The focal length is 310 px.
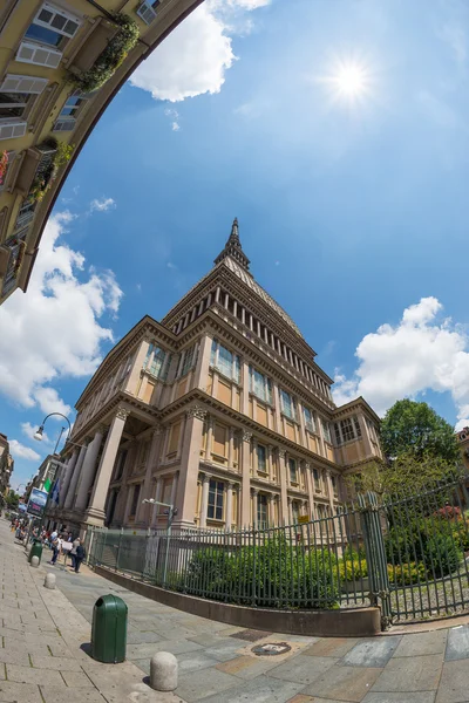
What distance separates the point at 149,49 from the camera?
521 inches

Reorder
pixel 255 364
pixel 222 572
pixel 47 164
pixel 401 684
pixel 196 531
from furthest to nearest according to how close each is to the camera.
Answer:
pixel 255 364 > pixel 196 531 > pixel 47 164 > pixel 222 572 > pixel 401 684

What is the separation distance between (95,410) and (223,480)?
17.4 metres

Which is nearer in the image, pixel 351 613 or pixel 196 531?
pixel 351 613

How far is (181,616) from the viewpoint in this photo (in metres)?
8.30

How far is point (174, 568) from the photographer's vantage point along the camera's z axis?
34.9 feet

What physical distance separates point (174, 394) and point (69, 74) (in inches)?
734

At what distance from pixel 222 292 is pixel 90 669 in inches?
1062

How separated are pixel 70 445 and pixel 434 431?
43170 millimetres

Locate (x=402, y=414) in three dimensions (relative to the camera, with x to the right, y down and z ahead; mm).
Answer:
(21358, 7963, 38750)

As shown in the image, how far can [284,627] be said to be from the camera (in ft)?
21.8

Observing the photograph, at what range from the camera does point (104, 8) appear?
400 inches

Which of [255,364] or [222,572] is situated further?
[255,364]

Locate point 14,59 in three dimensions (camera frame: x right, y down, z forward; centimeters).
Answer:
(-633, -842, 879)

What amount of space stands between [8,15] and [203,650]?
15292 millimetres

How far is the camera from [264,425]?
25.4m

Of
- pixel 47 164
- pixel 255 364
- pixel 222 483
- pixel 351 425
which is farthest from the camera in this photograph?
pixel 351 425

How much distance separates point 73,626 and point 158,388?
1906cm

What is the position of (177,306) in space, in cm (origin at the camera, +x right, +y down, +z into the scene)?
(-660, -524, 3541)

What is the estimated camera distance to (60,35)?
1010 centimetres

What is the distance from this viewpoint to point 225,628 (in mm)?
7305

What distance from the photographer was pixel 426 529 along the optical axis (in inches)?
214

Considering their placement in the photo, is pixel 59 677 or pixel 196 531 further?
pixel 196 531
